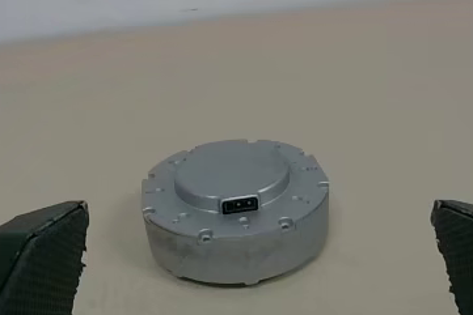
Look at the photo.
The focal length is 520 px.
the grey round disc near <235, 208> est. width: 8cm
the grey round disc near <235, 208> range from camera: 22cm
